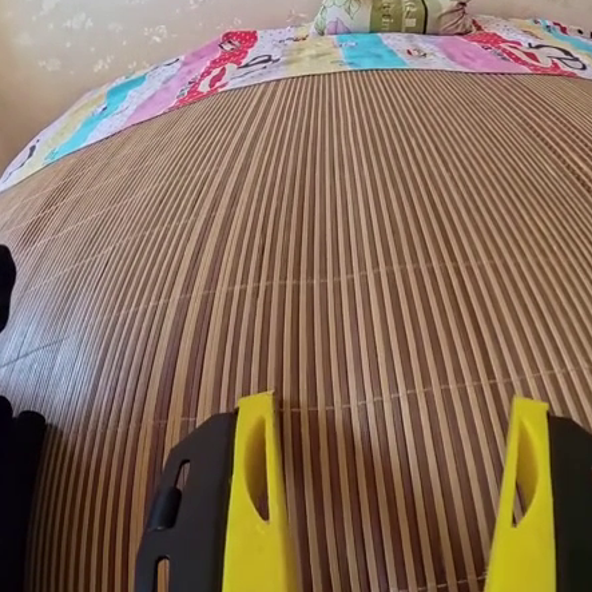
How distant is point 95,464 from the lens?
17.3 centimetres

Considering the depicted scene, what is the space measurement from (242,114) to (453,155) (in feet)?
0.977

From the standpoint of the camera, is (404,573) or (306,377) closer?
(404,573)

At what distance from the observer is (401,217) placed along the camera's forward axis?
0.251 m

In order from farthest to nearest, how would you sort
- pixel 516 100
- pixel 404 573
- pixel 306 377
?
pixel 516 100 > pixel 306 377 > pixel 404 573

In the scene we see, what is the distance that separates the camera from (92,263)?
310 millimetres

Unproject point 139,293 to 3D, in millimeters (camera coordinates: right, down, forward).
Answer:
(-108, -6, 258)

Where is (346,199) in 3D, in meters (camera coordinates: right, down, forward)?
(0.035, -0.072, 0.281)

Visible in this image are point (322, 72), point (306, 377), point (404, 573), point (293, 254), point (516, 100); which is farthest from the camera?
point (322, 72)

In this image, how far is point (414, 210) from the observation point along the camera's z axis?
0.836 ft

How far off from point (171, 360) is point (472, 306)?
0.541 ft

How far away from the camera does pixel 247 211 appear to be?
29.5 centimetres

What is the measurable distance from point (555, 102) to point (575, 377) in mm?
473

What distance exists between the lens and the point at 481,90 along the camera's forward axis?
45.9 centimetres

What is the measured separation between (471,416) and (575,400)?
5.2 centimetres

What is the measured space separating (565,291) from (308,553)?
7.57 inches

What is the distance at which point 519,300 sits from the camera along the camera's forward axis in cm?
18.1

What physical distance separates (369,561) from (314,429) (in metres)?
0.061

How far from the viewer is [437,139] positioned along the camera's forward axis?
0.338 meters

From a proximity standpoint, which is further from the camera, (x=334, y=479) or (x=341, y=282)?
(x=341, y=282)

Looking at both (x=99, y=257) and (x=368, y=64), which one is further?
(x=368, y=64)

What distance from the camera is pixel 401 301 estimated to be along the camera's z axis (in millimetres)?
196

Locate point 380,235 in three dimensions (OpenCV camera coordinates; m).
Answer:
(0.052, -0.039, 0.240)
